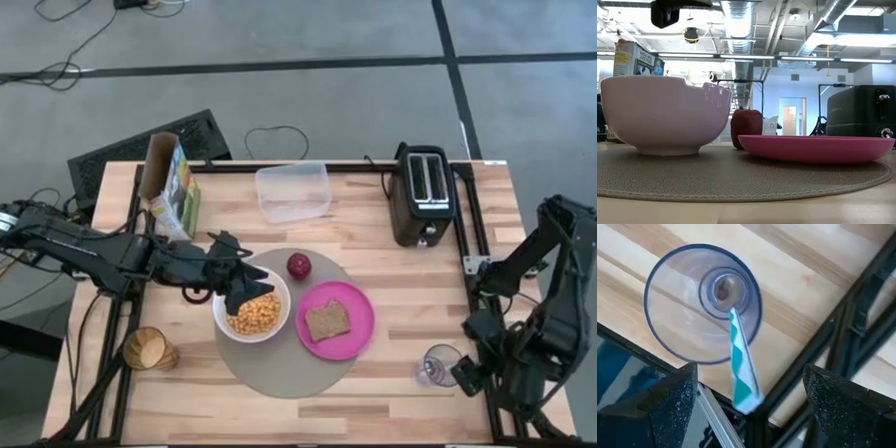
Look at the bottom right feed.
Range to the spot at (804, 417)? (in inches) Roughly 13.2 in from the viewpoint.
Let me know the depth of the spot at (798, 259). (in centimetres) The spot at (798, 259) sits about 28.3 cm away.
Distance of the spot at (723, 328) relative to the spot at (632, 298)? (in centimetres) It comes to 15.4 cm.
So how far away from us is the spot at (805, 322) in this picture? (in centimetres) It's about 31.4 cm away.
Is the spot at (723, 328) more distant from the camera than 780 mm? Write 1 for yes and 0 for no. 0
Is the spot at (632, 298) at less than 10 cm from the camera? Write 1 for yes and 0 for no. 0
